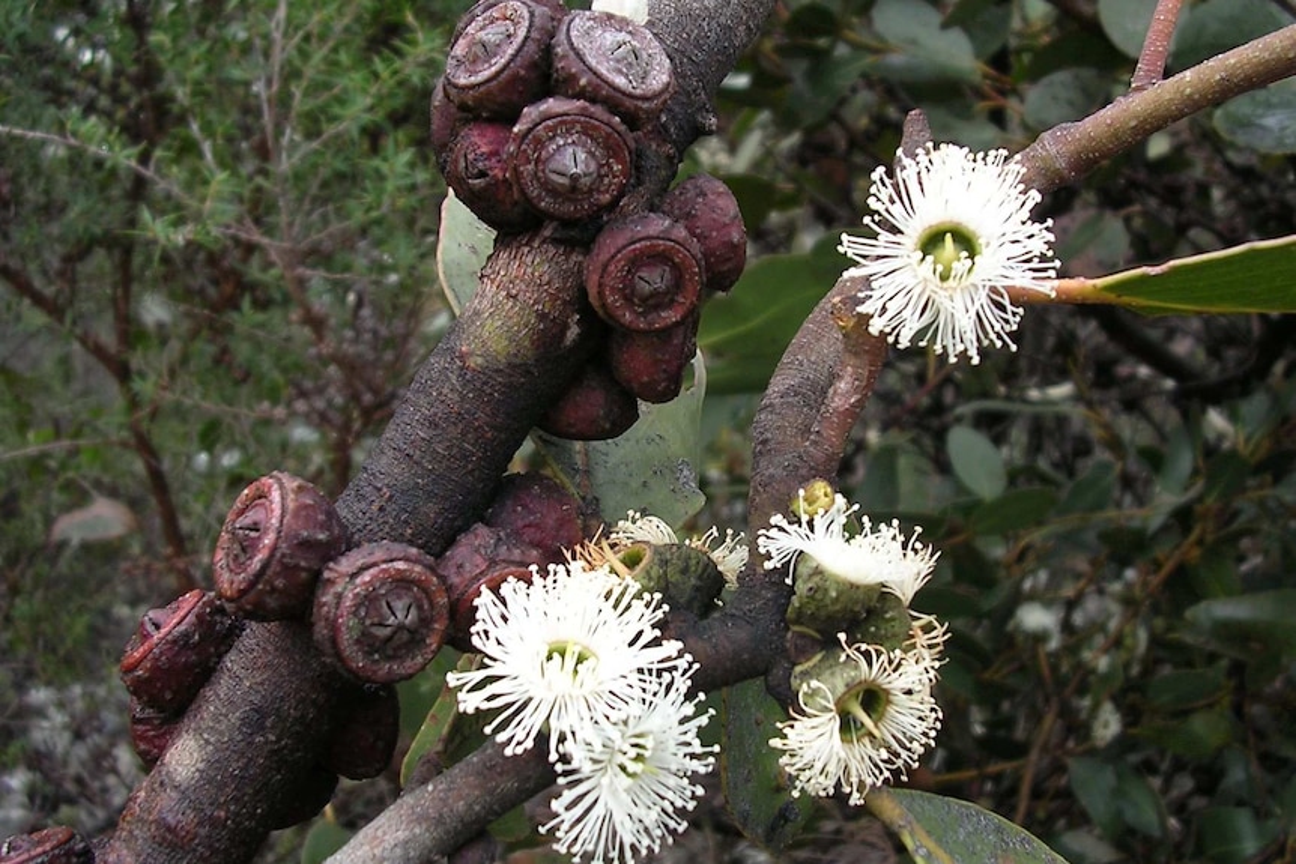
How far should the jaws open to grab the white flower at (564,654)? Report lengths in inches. 0.9
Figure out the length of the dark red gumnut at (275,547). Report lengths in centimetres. 1.5
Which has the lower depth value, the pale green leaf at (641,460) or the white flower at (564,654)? white flower
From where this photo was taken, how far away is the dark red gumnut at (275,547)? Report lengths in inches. 7.7
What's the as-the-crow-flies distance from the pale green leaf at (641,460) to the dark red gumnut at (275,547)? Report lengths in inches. 2.8
